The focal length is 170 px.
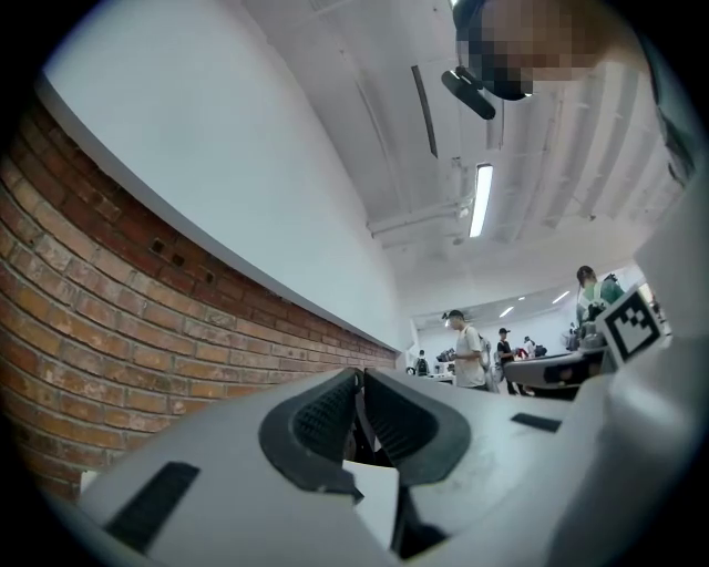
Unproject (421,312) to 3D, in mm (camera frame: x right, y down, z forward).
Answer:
(1272, 528, 3066)

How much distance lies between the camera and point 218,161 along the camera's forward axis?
373 mm

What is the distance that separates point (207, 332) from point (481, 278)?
384.4 centimetres

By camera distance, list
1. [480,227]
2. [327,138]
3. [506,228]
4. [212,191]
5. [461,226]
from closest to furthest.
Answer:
[212,191] → [327,138] → [480,227] → [461,226] → [506,228]

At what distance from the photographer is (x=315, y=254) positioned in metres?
0.843

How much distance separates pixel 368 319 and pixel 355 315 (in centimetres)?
28.6

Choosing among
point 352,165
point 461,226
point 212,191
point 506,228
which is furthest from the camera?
point 506,228

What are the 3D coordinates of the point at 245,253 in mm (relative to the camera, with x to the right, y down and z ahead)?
(-346, -103, 465)

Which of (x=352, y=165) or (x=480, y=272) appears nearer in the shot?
(x=352, y=165)

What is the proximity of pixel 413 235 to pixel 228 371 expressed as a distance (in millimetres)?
2740

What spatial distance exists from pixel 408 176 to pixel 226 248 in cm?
218.3

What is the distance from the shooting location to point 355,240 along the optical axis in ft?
4.881

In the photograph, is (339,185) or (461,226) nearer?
(339,185)

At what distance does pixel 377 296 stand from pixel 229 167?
1643mm

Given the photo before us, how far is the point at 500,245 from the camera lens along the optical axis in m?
2.906

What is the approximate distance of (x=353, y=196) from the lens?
1739 mm

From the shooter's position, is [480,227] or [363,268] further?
[480,227]

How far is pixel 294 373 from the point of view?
0.720 metres

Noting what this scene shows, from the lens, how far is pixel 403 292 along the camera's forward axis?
335.2 cm

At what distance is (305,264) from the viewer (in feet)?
2.474

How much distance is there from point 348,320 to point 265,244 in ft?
2.266

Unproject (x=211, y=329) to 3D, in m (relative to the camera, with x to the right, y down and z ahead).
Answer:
(-0.463, 0.141, 0.428)

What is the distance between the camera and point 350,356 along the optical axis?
1.285m
